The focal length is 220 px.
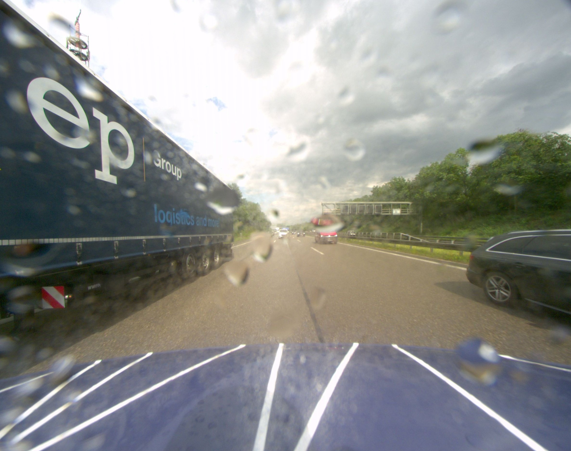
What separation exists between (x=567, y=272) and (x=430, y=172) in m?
54.3

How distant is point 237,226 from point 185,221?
54.8 metres

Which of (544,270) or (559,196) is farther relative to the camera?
(559,196)

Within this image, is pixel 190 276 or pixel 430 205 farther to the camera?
pixel 430 205

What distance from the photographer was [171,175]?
555cm

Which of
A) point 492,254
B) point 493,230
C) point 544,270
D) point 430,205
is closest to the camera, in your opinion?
point 544,270

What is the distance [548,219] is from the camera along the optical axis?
1190 inches

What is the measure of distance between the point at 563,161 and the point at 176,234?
51.0 metres

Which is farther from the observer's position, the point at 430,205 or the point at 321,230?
the point at 430,205

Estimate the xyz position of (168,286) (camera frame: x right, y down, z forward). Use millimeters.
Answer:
(-3728, 1934, 6803)

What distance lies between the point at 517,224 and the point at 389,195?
1438 inches

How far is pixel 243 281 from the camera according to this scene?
7379 mm

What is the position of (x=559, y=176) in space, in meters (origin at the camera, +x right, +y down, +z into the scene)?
(36.78, -6.54, 30.58)

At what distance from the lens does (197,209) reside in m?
7.28

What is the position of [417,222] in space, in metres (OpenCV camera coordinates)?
(34.57, -0.54, 58.36)

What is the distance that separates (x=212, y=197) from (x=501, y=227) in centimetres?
4517

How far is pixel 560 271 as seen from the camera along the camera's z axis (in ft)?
10.9

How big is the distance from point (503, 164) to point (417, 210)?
1829 centimetres

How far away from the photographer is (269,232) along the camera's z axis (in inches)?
2366

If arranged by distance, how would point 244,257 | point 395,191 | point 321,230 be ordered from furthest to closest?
point 395,191
point 321,230
point 244,257

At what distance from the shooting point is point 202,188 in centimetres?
773

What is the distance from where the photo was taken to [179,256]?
6135 millimetres

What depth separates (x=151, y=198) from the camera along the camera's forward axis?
185 inches
